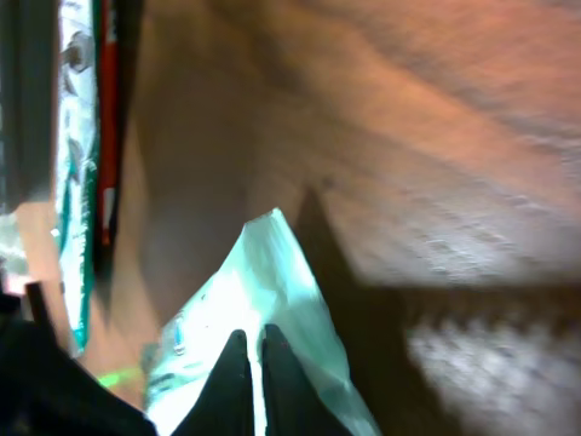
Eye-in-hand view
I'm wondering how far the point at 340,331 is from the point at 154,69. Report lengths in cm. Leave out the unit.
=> 14.2
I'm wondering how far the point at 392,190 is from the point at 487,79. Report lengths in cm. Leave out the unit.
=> 2.7
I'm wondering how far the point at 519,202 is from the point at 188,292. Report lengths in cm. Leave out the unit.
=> 13.2
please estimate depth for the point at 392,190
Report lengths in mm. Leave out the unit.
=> 87
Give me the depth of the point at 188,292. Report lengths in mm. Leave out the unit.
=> 166
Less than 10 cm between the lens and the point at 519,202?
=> Yes
